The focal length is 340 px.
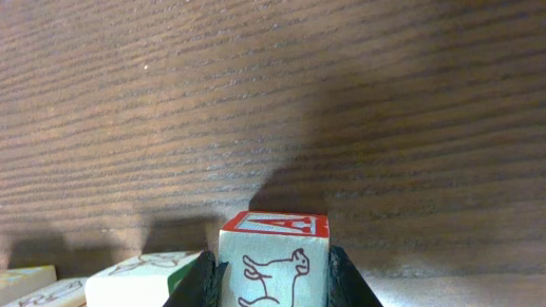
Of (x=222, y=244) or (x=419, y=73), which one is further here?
(x=419, y=73)

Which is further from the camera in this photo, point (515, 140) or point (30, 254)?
point (30, 254)

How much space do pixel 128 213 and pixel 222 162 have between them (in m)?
0.046

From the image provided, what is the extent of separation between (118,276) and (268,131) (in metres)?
0.068

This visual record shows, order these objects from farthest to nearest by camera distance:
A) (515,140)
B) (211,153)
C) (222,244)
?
(211,153)
(515,140)
(222,244)

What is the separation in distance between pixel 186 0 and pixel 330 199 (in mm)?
91

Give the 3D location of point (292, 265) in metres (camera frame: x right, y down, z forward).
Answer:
(0.004, 0.026, 0.079)

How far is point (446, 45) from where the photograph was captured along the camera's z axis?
10.7cm

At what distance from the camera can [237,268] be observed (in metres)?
0.080

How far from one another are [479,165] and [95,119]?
0.142 m

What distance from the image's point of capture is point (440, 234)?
0.356ft

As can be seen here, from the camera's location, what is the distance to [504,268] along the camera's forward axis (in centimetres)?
10.4

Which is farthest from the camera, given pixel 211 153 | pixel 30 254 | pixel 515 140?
pixel 30 254

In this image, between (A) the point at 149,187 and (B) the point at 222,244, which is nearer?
(B) the point at 222,244

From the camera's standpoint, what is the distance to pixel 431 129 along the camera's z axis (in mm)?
108

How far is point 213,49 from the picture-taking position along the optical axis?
12.6 cm

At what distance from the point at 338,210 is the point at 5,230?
0.495 ft

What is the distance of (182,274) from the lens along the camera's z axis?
107 millimetres

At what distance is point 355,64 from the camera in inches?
4.48

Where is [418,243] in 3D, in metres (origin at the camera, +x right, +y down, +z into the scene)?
(0.046, 0.029, 0.110)

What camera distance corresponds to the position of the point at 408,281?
4.37 inches

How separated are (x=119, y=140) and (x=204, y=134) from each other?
0.123 feet

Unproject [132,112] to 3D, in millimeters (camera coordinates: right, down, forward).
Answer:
(-56, -16, 135)
